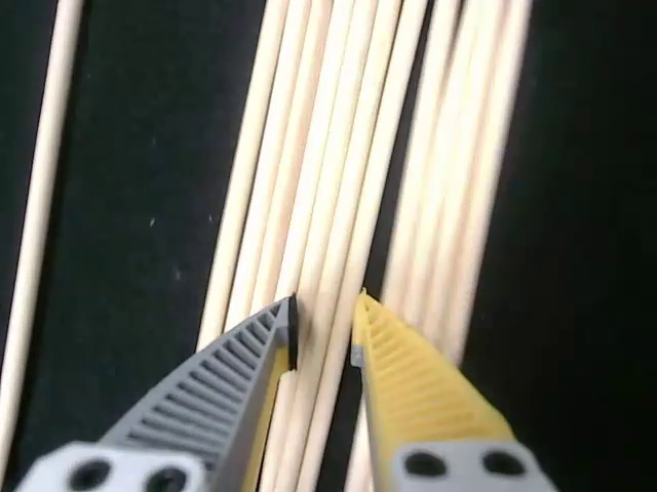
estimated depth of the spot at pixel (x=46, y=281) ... 14.0 cm
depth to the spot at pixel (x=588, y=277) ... 11.7 cm
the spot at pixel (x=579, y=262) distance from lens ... 11.9 cm
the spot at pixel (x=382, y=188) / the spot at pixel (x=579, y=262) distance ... 5.3 cm
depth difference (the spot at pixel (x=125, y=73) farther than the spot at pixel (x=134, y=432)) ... 4.6 cm
